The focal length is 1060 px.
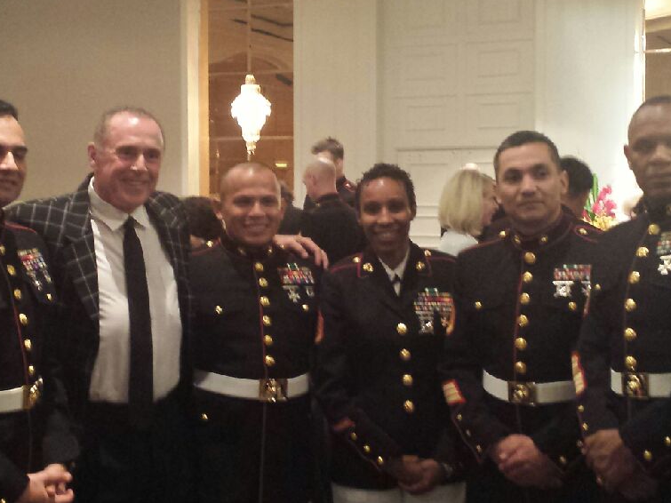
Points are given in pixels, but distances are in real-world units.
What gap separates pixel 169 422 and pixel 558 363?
1090 mm

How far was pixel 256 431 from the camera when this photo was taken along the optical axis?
2.99m

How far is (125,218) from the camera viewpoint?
3011mm

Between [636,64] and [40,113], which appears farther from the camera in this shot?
[40,113]

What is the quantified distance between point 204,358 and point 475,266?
2.72 feet

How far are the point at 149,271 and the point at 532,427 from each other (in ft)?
3.78

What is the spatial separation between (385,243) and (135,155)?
776 millimetres

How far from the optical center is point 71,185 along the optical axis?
36.6ft

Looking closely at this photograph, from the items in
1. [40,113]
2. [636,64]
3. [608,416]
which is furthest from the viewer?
[40,113]

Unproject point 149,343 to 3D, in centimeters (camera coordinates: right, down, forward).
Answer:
(-51, 25, 291)

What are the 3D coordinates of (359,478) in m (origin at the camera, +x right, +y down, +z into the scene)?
(0.07, 0.65, 3.08)

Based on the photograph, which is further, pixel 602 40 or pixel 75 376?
pixel 602 40

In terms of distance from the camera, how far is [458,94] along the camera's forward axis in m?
9.64

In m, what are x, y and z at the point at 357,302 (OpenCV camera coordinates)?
(0.06, 0.15, 3.11)

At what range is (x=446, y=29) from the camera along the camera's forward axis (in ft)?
31.8

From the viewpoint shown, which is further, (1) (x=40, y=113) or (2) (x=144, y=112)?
(1) (x=40, y=113)

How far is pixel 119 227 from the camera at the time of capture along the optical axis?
9.85ft

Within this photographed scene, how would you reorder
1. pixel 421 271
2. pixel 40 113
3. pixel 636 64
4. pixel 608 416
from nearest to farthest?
pixel 608 416 → pixel 421 271 → pixel 636 64 → pixel 40 113

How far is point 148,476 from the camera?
9.64 feet

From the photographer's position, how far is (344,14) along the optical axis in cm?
988

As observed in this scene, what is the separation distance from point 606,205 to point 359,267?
4.02 metres

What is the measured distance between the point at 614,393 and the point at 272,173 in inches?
45.0

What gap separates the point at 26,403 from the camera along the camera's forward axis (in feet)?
8.04
